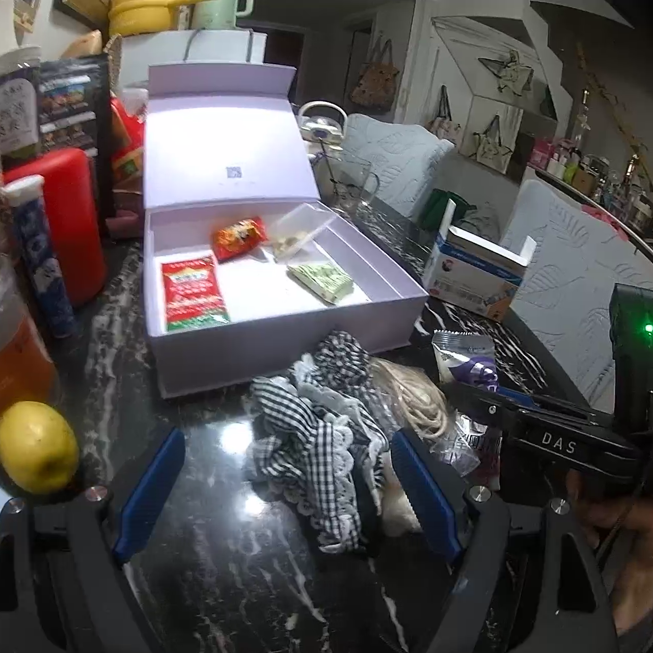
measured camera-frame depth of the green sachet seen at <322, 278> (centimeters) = 32.2
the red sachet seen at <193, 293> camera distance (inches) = 11.0
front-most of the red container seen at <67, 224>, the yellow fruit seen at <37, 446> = yellow fruit
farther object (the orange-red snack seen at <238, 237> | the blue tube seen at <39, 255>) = orange-red snack
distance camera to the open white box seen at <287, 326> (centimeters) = 20.7
